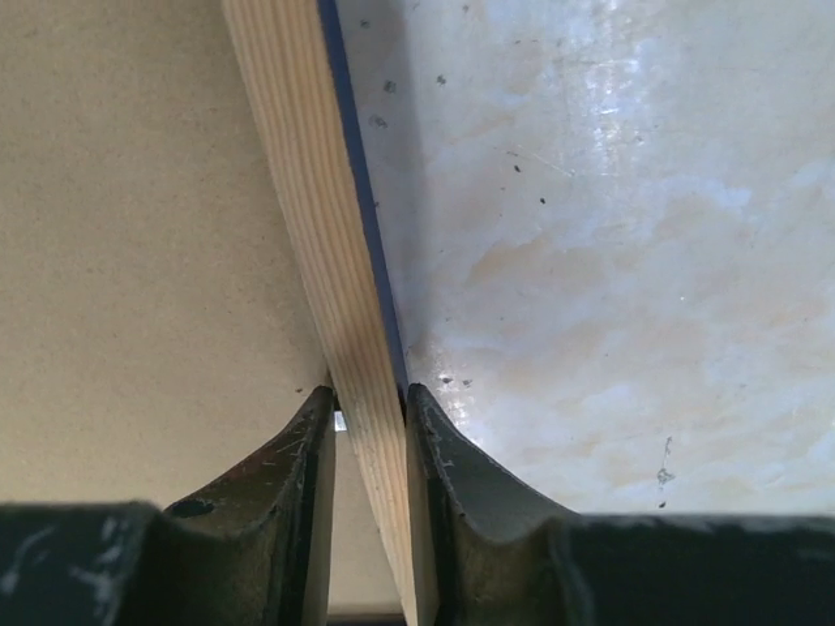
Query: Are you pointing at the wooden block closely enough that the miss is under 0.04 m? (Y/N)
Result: N
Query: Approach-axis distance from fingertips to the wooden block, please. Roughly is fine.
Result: 0.02 m
